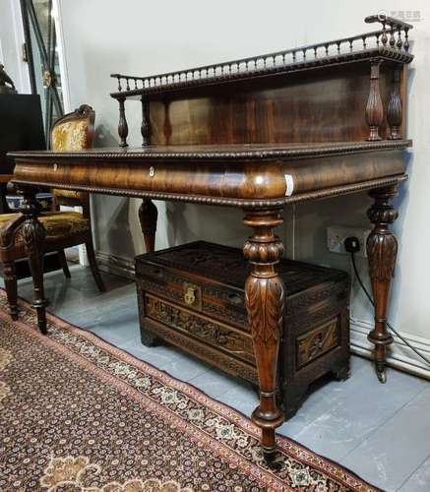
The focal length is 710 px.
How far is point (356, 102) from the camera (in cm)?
235.7
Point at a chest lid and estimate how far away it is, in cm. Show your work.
Position in the image: (234, 267)
Endpoints: (138, 257), (344, 278)
Apparent size = √((344 - 138)² + (278 - 257)²) = 207 px
Physical size ≈ 73.9 cm
Distance = focal length · physical size / apparent size = 710 · 73.9 / 207 = 253.5 cm
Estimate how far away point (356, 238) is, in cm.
254.1
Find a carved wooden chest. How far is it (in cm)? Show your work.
Position in the image: (220, 324)
Endpoints: (136, 280), (348, 343)
Apparent size = √((348 - 136)² + (343 - 280)²) = 221 px
Physical size ≈ 75.3 cm
Distance = focal length · physical size / apparent size = 710 · 75.3 / 221 = 241.9 cm
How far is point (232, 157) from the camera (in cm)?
185.1
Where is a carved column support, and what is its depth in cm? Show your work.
Position in the image: (265, 318)
Endpoints: (263, 212), (269, 461)
Apparent size = √((269 - 263)² + (461 - 212)²) = 249 px
Physical size ≈ 67.7 cm
Distance = focal length · physical size / apparent size = 710 · 67.7 / 249 = 193.0 cm
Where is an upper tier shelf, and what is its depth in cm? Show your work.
Position in the image: (276, 62)
Endpoints: (111, 94), (406, 38)
Apparent size = √((406 - 111)² + (94 - 38)²) = 300 px
Physical size ≈ 106.3 cm
Distance = focal length · physical size / apparent size = 710 · 106.3 / 300 = 251.6 cm
